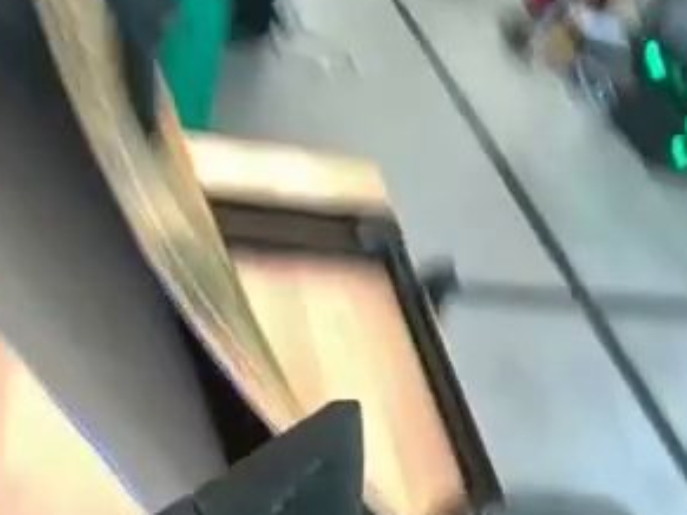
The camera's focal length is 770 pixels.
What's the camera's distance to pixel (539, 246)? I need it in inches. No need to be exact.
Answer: 99 inches
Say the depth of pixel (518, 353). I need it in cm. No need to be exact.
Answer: 204 centimetres
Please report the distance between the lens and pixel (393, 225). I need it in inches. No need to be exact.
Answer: 33 inches
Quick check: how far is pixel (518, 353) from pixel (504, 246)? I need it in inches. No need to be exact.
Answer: 20 inches
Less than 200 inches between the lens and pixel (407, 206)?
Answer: Yep
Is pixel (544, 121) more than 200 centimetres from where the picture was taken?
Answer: Yep
